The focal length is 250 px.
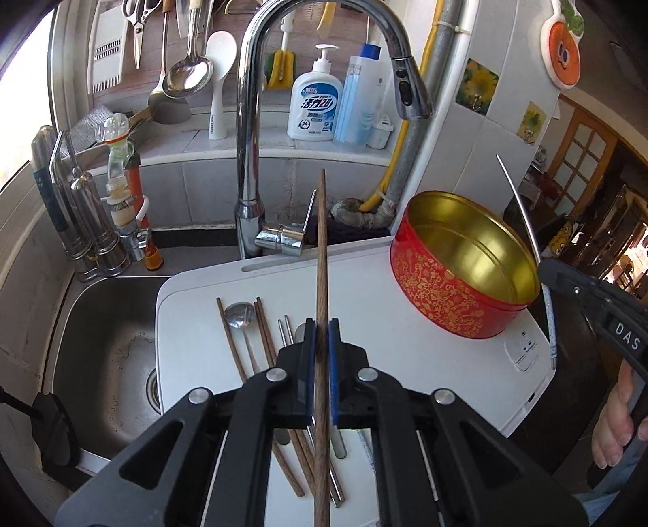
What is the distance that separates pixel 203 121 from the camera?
412mm

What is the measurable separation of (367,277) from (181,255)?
0.317 m

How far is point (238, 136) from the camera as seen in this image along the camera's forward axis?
0.243m

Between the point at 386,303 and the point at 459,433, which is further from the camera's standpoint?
the point at 386,303

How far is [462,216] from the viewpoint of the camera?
44.9 cm

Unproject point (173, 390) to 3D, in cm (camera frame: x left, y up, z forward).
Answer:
(15.9, -13.4, 20.7)

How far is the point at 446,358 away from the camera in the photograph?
27.9 cm

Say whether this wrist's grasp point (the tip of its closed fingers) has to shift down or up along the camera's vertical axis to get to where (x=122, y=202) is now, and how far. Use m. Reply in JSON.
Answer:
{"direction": "up", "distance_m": 0.099}

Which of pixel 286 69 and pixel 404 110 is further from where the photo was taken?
pixel 286 69

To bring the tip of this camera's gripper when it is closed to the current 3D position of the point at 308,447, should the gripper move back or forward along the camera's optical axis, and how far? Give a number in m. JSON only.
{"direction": "forward", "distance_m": 0.060}

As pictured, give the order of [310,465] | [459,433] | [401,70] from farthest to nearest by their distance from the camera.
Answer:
[401,70] > [310,465] > [459,433]

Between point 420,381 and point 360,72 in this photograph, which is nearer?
point 420,381

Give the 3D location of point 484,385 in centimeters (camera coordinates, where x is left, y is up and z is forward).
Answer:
(-22.1, -16.1, 25.2)

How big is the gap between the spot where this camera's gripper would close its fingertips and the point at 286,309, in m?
0.179

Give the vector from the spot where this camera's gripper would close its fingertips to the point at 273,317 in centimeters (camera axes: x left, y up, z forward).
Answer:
(5.8, -2.8, 16.2)

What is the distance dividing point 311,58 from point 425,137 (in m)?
0.248

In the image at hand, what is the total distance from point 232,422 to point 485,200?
58.0cm

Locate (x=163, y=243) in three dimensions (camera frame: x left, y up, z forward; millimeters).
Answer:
(304, 44, 409)

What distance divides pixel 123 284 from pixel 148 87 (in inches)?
15.94

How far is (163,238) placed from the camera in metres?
0.415

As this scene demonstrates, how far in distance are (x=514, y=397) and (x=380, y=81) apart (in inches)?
21.03

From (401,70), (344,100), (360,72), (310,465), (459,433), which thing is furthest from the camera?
(344,100)

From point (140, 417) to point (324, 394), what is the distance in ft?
1.515

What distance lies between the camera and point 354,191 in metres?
0.465

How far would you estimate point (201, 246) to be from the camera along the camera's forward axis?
417 mm

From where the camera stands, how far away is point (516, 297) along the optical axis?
35.2 cm

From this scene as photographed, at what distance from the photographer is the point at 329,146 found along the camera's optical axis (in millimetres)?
419
